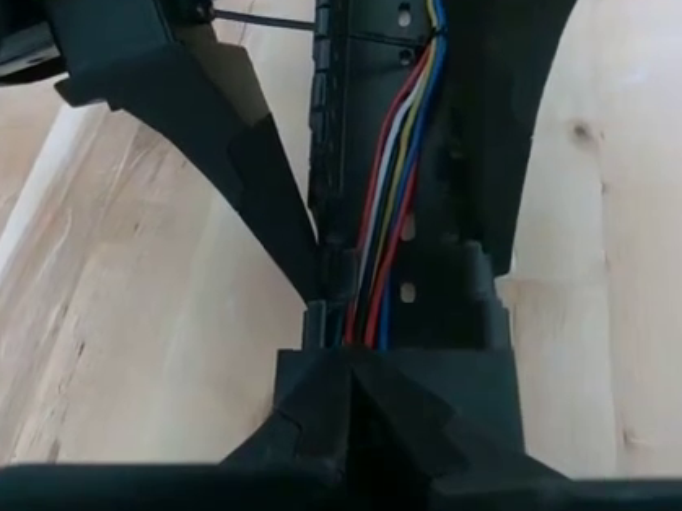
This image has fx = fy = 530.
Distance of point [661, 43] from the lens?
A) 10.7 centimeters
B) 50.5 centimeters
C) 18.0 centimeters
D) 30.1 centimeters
C) 18.0 centimeters
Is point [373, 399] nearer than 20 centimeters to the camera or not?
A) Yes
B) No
A) Yes
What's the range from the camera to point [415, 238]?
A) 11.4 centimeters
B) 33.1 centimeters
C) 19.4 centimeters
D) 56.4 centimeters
A) 11.4 centimeters
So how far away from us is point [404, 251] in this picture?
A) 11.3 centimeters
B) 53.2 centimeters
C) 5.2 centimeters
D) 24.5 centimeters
A) 11.3 centimeters
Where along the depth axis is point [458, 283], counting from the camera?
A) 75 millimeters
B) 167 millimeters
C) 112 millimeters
C) 112 millimeters
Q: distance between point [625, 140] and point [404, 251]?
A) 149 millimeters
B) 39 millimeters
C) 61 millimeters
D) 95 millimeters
D) 95 millimeters
